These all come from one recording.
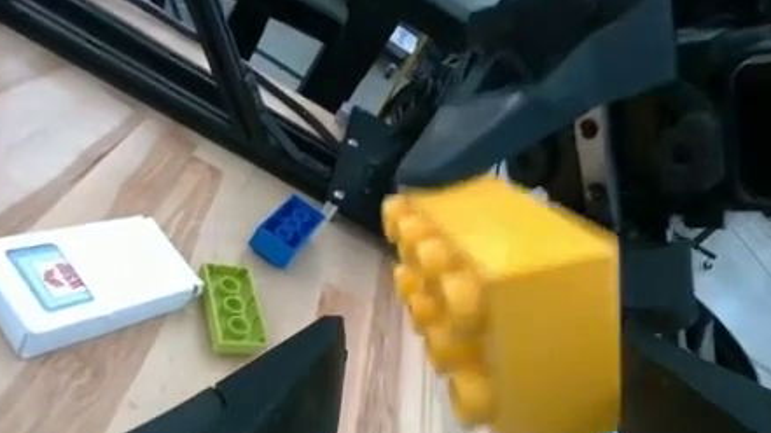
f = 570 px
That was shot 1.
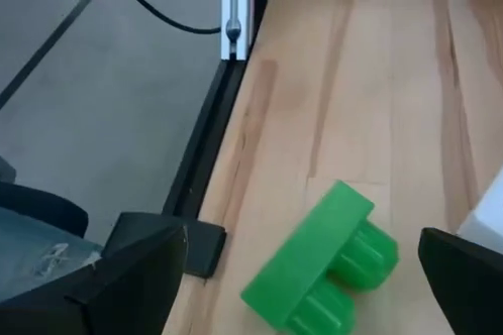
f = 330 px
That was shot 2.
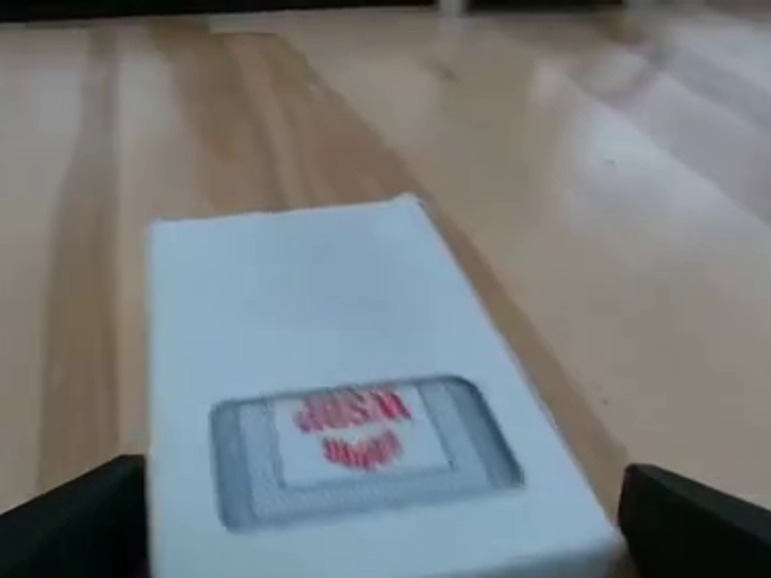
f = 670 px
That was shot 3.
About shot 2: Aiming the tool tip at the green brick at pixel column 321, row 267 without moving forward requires 0.7 cm right and 1.5 cm down.
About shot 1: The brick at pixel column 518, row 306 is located 3.6 cm from the end effector's fingertips.
